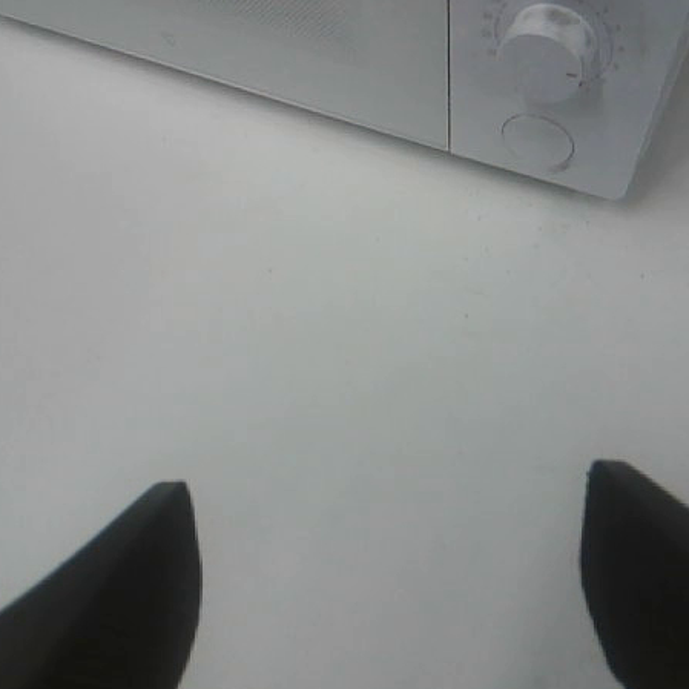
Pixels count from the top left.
> remaining fingertip advance to the microwave at (542, 83) in centimeters? Reply in plain English.
That'd be 23.0 cm.
> In the wrist cam view, is the microwave at (542, 83) up or down from where the gripper points, and by how much in centimeters? Reply in plain English.
Around 5.3 cm up, I think.
> side-to-side offset of the microwave at (542, 83) from fingertips
(Unit: centimeters) Reply in plain English.
7.6 cm right.
